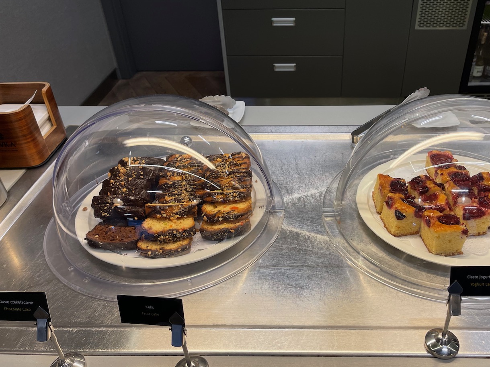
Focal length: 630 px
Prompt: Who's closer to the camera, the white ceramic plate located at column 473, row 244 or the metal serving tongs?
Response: the white ceramic plate

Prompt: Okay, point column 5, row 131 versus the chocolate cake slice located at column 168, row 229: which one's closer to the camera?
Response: the chocolate cake slice located at column 168, row 229

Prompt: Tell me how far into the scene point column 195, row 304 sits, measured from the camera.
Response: 33.9 inches

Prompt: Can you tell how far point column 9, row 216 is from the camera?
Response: 39.7 inches

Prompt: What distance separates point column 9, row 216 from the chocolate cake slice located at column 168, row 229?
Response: 11.3 inches

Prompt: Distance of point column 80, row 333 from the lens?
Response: 32.6 inches

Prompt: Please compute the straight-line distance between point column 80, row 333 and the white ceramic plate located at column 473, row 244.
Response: 22.0 inches

